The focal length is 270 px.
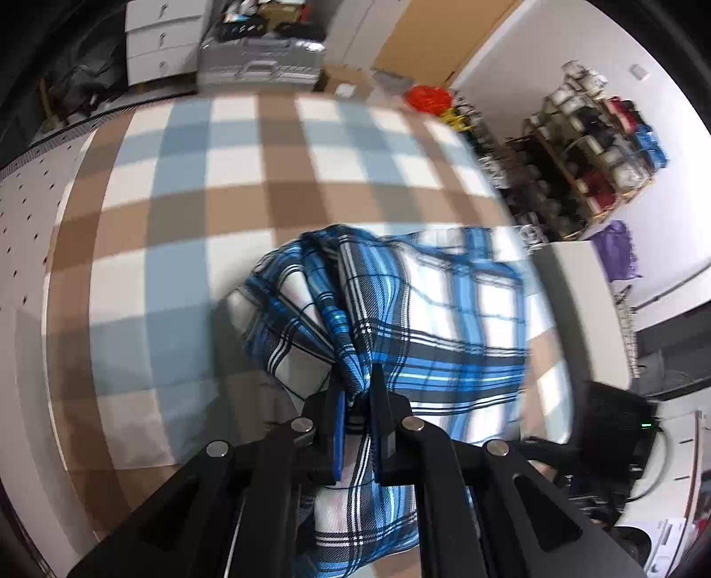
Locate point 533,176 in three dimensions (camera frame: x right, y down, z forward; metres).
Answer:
(0.903, -0.658, 1.048)

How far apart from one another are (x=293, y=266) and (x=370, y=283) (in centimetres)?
3.8

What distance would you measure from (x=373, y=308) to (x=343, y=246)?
0.110 ft

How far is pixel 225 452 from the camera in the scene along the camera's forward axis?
61mm

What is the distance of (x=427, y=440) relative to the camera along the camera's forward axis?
6.7 cm

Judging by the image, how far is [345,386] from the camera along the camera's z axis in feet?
0.351

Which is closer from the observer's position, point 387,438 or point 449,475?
point 449,475

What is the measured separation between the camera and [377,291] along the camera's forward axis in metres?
0.134

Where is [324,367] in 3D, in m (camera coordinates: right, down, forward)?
(-0.014, 0.027, 0.122)

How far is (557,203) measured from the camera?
1.003 metres

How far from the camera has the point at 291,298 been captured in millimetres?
130

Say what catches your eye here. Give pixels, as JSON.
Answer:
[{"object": "blue plaid garment", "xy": [444, 319]}, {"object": "checked tablecloth", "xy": [178, 222]}]

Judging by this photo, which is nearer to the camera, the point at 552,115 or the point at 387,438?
the point at 387,438

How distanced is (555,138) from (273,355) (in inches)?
59.53

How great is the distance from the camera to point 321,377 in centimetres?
12.2

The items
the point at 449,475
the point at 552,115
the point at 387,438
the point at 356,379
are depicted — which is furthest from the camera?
the point at 552,115

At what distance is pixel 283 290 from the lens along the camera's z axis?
13.1 cm
